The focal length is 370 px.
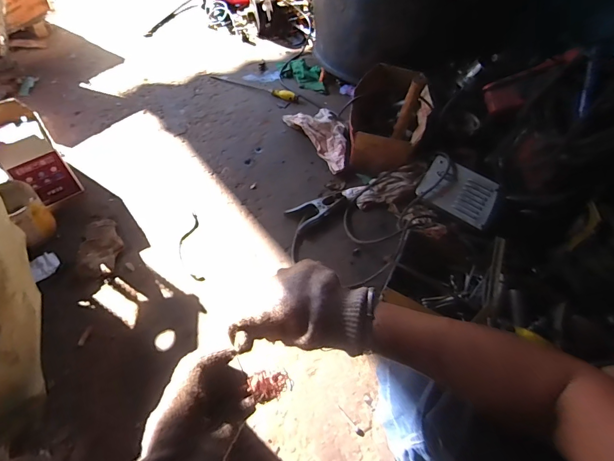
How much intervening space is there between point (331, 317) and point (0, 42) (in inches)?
70.79

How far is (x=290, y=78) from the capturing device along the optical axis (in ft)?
4.84

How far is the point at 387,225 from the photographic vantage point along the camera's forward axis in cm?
104.7

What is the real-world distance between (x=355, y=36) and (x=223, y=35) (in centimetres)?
69.8

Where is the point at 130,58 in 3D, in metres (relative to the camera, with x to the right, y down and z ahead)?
(-0.754, -0.737, 1.541)

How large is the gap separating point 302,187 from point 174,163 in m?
0.44

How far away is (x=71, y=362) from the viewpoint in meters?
0.84

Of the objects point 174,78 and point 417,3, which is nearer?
point 417,3

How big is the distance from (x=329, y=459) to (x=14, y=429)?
0.60 meters

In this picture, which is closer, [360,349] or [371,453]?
[360,349]

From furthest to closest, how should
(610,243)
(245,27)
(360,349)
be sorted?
(245,27) > (610,243) > (360,349)

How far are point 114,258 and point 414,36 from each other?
1.16 metres

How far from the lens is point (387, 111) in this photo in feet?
4.07

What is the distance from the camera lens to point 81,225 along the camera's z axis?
41.58 inches

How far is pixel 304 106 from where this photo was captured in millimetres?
1391

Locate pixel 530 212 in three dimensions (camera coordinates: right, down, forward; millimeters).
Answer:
(575, -46, 925)

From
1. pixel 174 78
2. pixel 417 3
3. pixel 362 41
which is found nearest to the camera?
pixel 417 3

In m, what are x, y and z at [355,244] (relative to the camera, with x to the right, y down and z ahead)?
(0.136, 0.037, 1.017)

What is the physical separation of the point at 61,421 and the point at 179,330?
0.27 metres

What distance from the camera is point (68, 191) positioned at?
1.12 meters

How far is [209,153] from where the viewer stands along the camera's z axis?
1226 millimetres

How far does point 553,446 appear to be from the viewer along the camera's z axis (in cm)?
31.2
